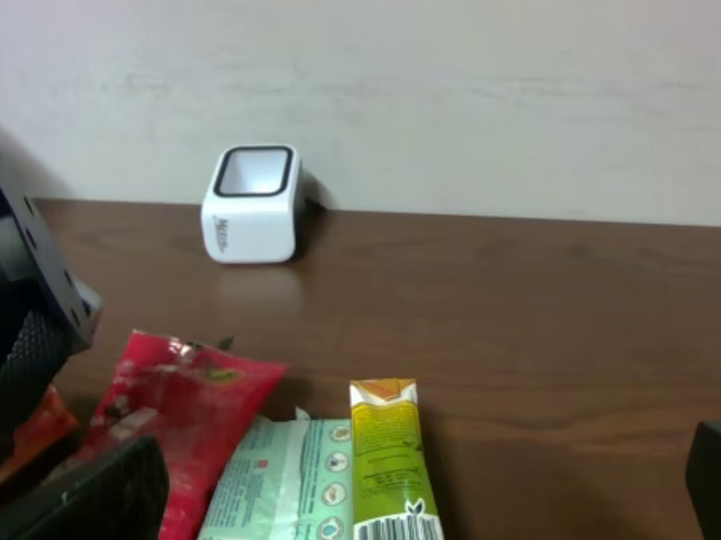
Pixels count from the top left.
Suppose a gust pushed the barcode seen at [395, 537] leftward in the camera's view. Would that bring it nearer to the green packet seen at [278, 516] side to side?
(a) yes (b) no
a
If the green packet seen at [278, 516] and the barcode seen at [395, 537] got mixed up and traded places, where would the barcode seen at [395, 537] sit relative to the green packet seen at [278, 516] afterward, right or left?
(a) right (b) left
b
